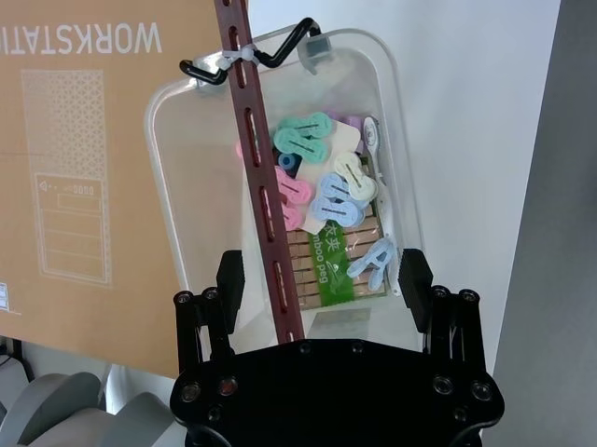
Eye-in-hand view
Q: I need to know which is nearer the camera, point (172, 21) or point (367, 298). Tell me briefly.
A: Point (367, 298), it seems.
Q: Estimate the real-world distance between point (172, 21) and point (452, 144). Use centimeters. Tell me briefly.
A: ~38 centimeters
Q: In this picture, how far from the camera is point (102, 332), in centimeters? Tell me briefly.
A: 58 centimeters or so.
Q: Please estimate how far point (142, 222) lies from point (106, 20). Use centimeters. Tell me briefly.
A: About 28 centimeters.
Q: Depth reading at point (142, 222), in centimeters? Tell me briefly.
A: 53 centimeters from the camera.
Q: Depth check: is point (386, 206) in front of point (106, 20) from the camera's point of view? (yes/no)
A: Yes.
